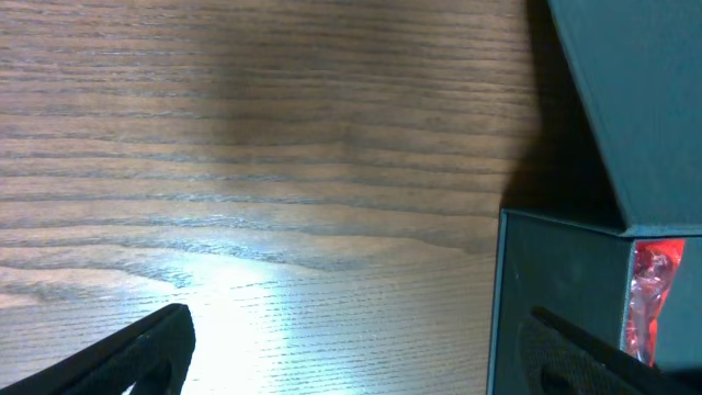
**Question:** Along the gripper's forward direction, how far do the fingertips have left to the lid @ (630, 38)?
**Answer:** Close to 109 mm.

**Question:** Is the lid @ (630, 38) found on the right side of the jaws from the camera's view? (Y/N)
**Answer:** Y

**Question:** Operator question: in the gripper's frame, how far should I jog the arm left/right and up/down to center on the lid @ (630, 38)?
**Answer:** The gripper should go 129 mm right and 67 mm up.

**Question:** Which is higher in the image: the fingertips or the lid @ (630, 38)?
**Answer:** The lid @ (630, 38) is higher in the image.

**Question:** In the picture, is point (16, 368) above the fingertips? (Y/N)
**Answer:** N.

